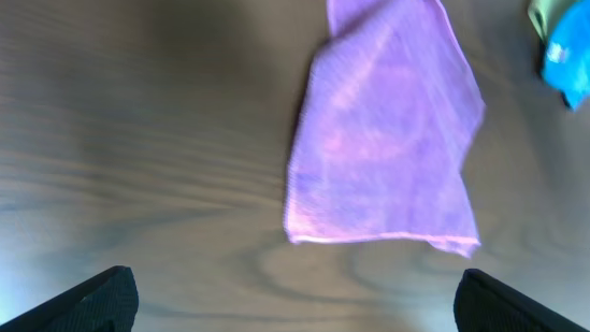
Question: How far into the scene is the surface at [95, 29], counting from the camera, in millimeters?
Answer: 202

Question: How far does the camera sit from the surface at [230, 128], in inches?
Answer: 9.8

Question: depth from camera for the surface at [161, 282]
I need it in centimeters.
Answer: 22.1

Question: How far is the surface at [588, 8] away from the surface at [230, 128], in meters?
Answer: 0.590

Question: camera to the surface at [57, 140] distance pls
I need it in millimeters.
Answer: 191

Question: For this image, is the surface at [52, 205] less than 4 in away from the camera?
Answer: No

